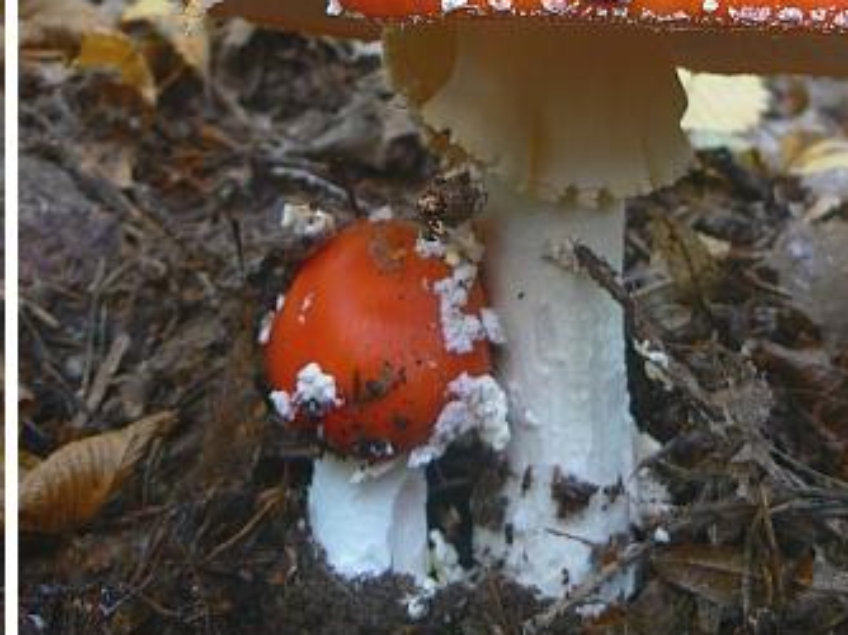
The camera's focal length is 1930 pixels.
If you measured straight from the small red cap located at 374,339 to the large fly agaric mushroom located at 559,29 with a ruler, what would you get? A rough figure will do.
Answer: About 65 mm apart.
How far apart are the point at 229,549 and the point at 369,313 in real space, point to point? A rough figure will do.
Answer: Somewhere around 56 mm.
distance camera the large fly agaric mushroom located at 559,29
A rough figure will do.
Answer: 350 mm from the camera.
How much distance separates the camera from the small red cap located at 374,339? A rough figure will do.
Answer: That's 346 mm.
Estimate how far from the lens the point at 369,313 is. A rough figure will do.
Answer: I'd say 347 mm.
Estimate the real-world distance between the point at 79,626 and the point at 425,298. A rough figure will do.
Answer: Roughly 84 mm.
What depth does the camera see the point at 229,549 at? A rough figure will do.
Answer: Roughly 363 mm.
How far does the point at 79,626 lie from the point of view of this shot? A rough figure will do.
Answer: Its depth is about 341 mm.
